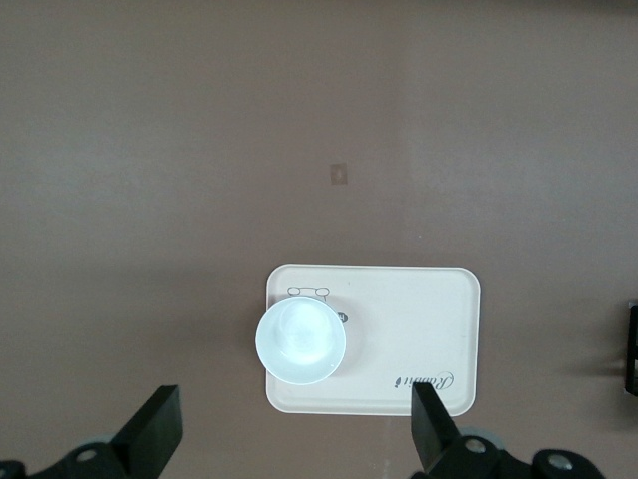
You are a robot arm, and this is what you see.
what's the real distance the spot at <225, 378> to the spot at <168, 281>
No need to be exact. 0.17 metres
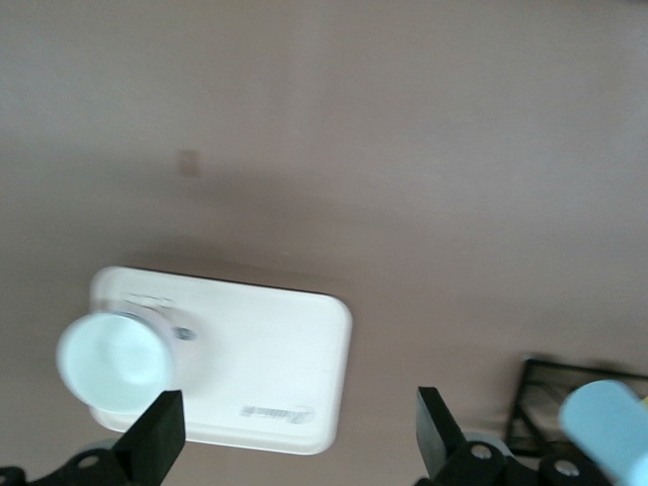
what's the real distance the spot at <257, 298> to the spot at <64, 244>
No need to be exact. 0.24 metres
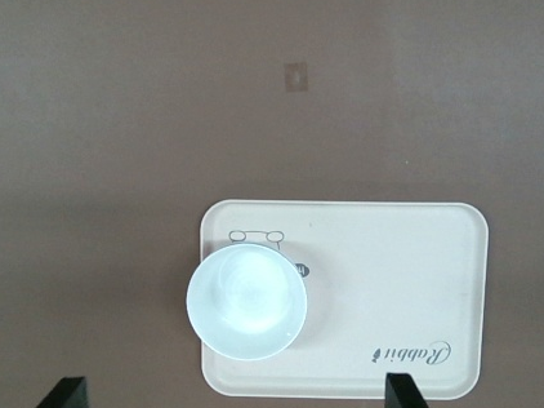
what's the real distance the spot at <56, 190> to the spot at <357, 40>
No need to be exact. 0.36 metres
